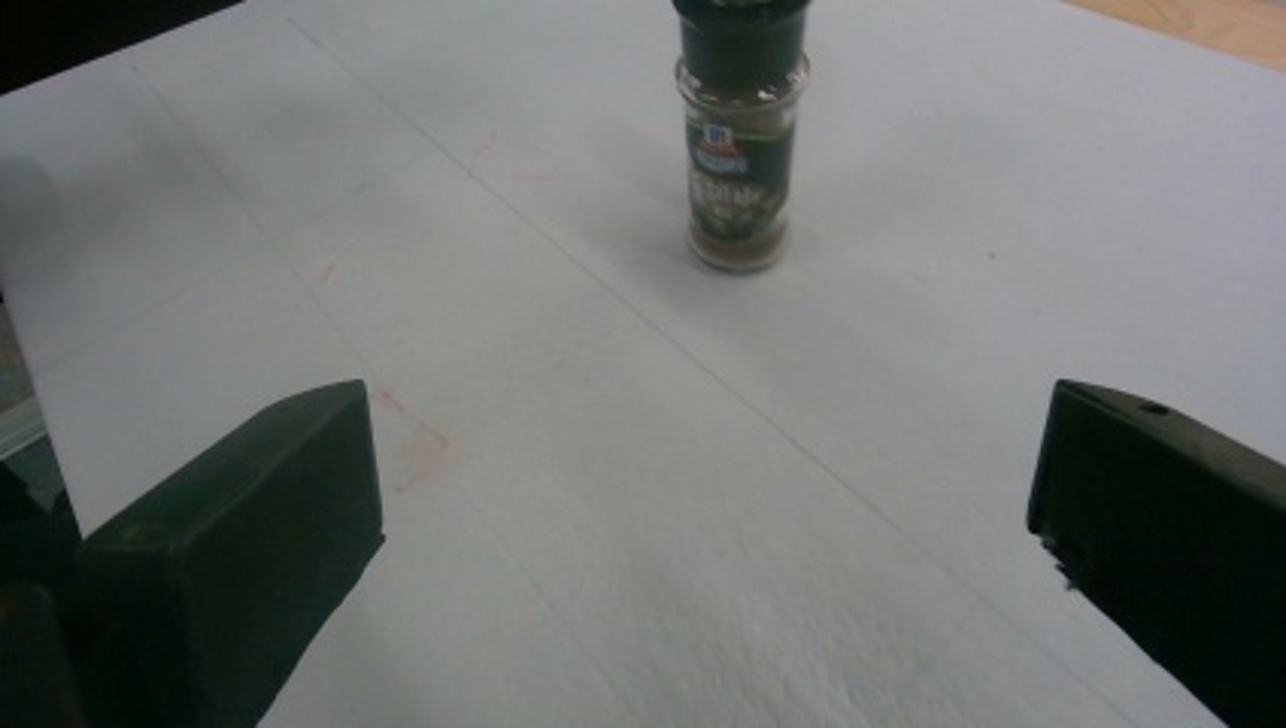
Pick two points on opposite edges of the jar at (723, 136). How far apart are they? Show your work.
True span ≈ 3.6 cm
Edge pixels: (683, 136), (793, 136)
Span in pixels = 793 − 683 = 110 px
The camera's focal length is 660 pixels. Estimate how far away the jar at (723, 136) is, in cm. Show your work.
Distance = focal length × true span ÷ span in pixels = 660 × 3.6 ÷ 110 = 21.6 cm
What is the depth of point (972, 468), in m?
0.207
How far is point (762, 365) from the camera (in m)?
0.237
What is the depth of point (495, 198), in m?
0.304
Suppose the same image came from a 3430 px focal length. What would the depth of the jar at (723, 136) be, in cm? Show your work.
Distance = focal length × true span ÷ span in pixels = 3430 × 3.6 ÷ 110 = 112.3 cm
